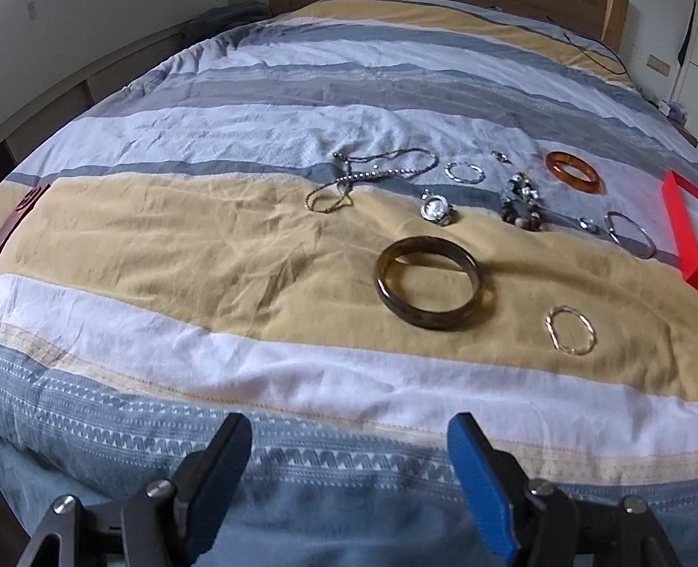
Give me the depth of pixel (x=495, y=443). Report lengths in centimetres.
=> 15.6 centimetres
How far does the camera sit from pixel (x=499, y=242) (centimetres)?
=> 25.5 centimetres
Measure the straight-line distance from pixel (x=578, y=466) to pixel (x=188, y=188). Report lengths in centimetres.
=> 39.2 centimetres
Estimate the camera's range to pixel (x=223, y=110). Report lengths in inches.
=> 18.2 inches
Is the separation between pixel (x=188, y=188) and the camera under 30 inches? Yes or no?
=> Yes
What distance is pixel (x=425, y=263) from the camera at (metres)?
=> 0.246 metres
